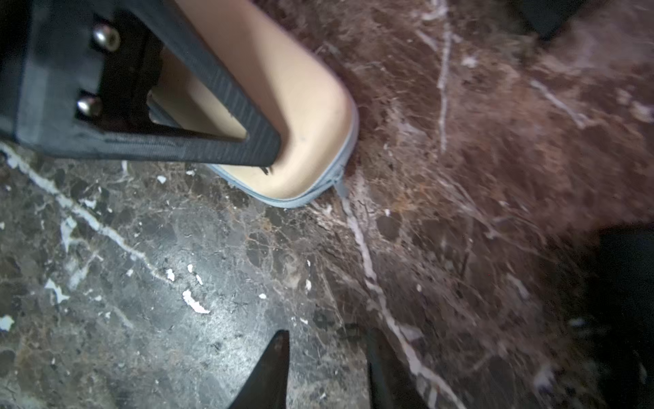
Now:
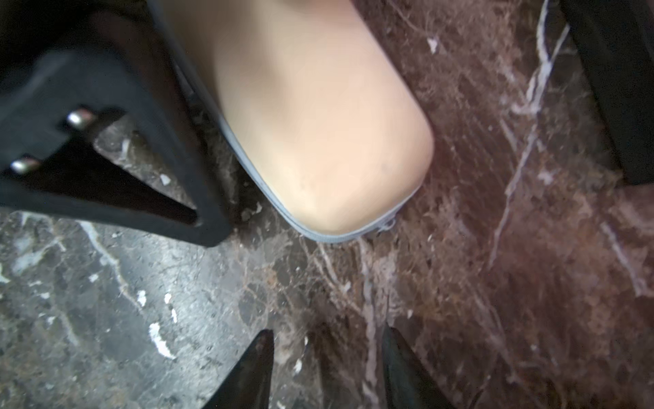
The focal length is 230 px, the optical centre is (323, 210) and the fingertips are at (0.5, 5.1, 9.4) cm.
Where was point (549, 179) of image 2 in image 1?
[473, 62]
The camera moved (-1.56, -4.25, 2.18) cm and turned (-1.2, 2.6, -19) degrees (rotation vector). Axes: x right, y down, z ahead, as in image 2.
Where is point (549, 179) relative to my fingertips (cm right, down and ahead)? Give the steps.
In image 1: (473, 62)
Lens distortion: small, but non-square pixels can throw off triangulation
Estimated depth: about 13.8 cm
Right of the camera: about 13.6 cm
Down from the camera: about -1.7 cm
From the fingertips = (right, down, depth) - fingertips = (13.6, -1.7, 13.8) - (0.5, 5.1, 9.4) = (13.1, -6.8, 4.4) cm
Between the fingers? no
